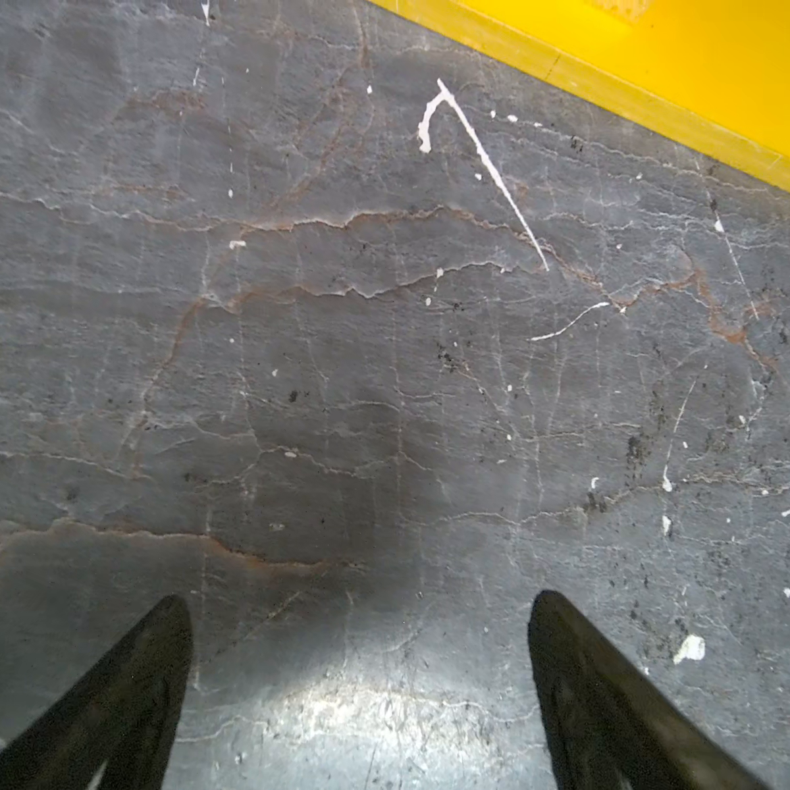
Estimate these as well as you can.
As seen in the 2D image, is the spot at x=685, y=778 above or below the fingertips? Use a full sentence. The spot at x=685, y=778 appears below the fingertips in the 2D image.
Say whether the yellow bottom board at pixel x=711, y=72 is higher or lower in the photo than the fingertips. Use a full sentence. In the photo, the yellow bottom board at pixel x=711, y=72 appears higher than the fingertips.
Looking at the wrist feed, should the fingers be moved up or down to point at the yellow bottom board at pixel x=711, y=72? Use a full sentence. As shown by the wrist cam, the gripper reaches the yellow bottom board in aim by moving up.
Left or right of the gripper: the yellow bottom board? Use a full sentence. Relative to my fingers, the yellow bottom board is on my right.
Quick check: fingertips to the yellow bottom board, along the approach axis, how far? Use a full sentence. In the pointing direction, the distance still to close between the jaws and the yellow bottom board is 4.8 inches.
